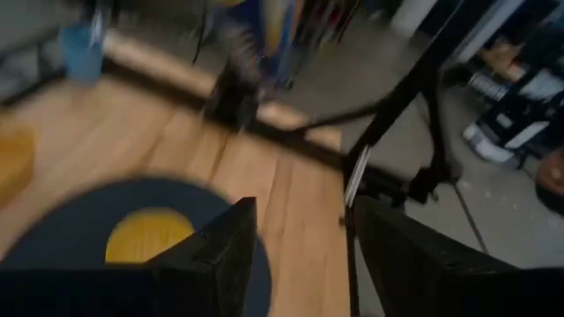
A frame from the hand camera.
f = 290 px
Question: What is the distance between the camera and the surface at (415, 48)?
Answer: About 5565mm from the camera.

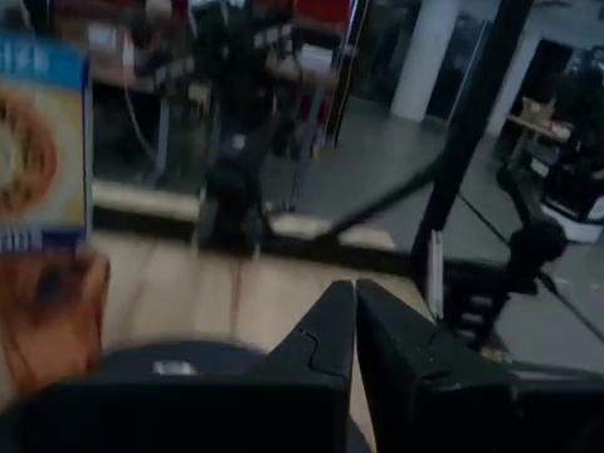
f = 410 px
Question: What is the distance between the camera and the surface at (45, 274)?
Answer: About 356mm from the camera.

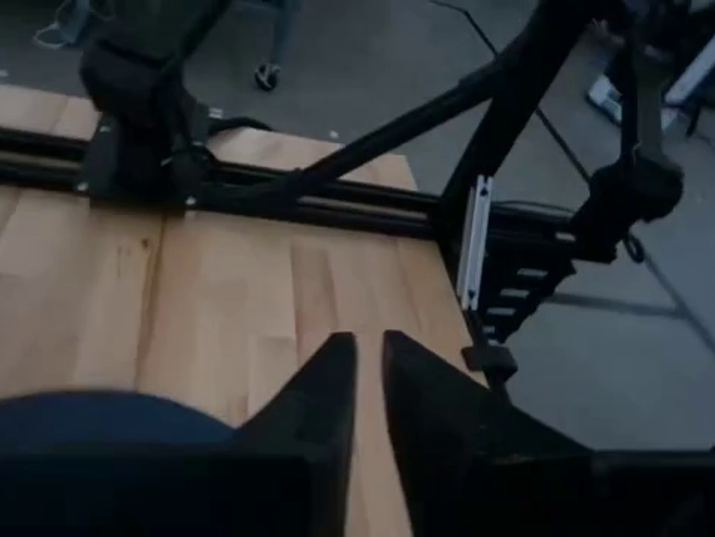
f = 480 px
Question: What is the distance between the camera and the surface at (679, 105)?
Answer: About 3959mm from the camera.

